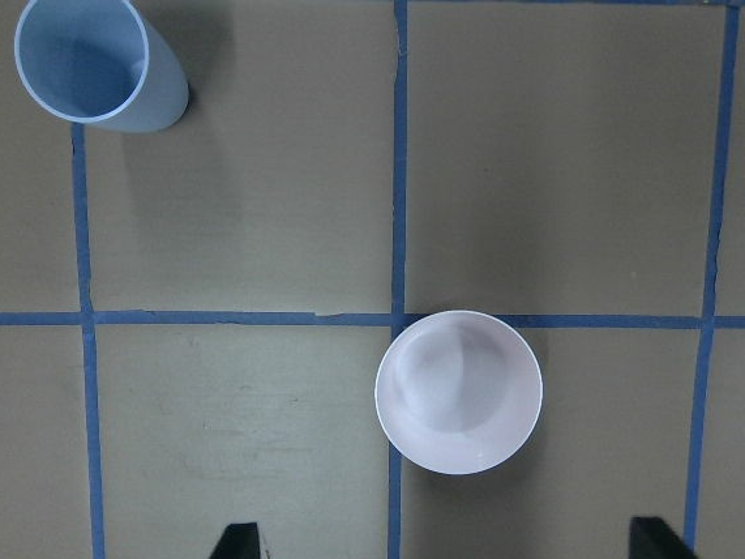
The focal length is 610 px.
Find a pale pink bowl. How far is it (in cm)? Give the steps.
Pixel: (458, 393)
Edges: (376, 381), (542, 404)
Apparent size = √((542 − 376)² + (404 − 381)²) = 168 px
Physical size ≈ 11.9 cm
Depth = focal length × physical size ÷ apparent size = 610 × 11.9 ÷ 168 = 43.2 cm
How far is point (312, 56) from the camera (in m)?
0.438
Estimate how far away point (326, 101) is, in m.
0.443
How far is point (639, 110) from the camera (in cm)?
44.5
